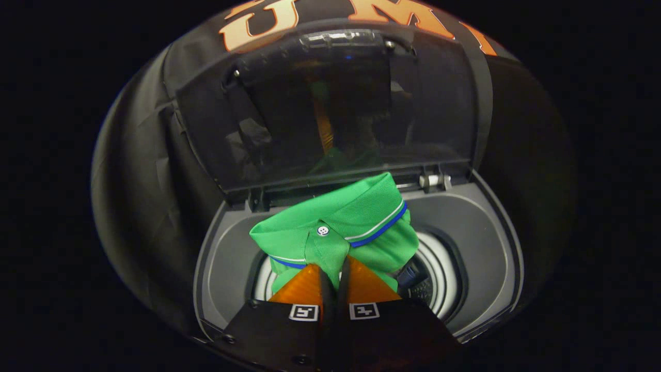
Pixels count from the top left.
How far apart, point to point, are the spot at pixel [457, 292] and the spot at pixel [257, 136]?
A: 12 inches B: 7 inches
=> A
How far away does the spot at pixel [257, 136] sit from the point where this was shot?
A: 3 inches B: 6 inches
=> B
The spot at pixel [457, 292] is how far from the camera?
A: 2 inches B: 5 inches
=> B
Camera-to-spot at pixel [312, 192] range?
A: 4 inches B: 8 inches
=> B
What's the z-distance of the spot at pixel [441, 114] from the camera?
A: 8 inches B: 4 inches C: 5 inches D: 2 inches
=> C
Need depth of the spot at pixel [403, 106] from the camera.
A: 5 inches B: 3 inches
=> A
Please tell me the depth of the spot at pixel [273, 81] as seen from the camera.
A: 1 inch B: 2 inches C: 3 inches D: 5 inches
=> D
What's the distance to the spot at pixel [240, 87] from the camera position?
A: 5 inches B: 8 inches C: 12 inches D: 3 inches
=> A
